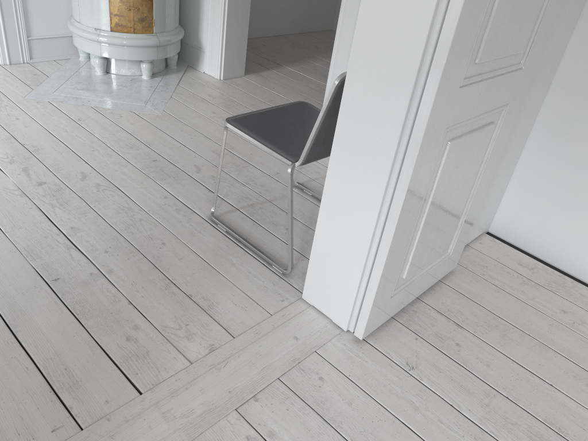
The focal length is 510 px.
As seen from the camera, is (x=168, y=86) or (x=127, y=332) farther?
(x=168, y=86)

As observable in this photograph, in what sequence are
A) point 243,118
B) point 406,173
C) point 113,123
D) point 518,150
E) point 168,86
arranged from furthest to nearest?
point 168,86 > point 113,123 > point 518,150 > point 243,118 > point 406,173

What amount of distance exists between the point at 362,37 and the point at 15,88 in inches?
102

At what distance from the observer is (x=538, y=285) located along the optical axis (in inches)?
85.4

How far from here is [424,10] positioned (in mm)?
1214

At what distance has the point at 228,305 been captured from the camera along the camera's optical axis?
1799mm

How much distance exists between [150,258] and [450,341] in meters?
1.15

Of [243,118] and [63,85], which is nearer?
[243,118]

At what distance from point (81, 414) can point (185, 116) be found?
2086 millimetres

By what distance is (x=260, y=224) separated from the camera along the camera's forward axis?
2253mm

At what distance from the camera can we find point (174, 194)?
7.74ft

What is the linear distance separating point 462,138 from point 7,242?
1.66 metres

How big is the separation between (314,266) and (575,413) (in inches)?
37.4

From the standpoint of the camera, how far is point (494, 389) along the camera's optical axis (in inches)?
65.3

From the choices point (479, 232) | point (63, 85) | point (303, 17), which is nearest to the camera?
point (479, 232)

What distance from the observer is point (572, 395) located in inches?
66.0

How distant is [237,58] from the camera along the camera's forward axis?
3.77 meters

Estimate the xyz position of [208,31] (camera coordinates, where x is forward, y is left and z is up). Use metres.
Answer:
(3.66, 0.61, 1.34)

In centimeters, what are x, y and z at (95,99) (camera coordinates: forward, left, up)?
(314, 123, 74)

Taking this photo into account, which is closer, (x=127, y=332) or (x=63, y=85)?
(x=127, y=332)

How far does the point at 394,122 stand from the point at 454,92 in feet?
0.55

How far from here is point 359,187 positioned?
1.52m

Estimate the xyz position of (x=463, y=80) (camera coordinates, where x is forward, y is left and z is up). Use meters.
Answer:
(1.33, -0.44, 0.36)
